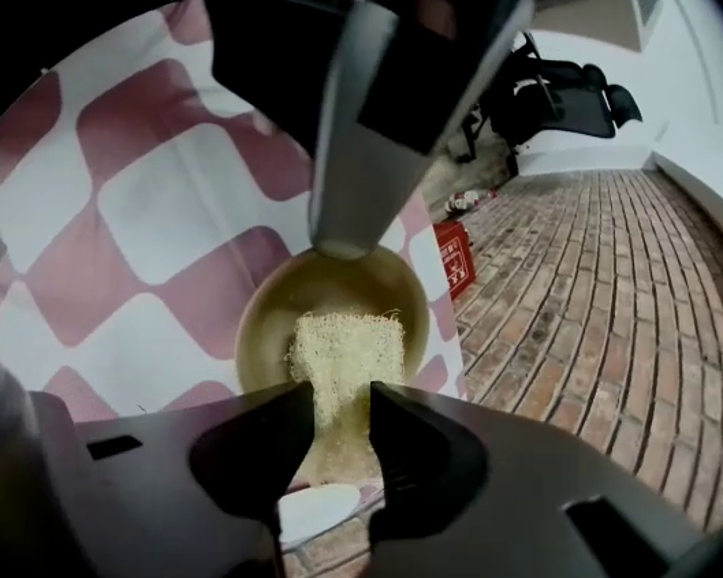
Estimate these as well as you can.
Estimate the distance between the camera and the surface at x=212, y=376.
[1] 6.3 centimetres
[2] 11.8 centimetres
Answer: 2
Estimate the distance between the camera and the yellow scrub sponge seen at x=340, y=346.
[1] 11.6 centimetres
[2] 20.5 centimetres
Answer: 1
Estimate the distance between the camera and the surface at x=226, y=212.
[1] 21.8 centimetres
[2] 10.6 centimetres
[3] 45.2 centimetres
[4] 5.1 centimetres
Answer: 2
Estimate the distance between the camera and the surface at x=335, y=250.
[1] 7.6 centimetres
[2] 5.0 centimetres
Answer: 1
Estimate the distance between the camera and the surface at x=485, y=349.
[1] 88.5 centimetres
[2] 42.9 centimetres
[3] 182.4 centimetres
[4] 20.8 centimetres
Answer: 2
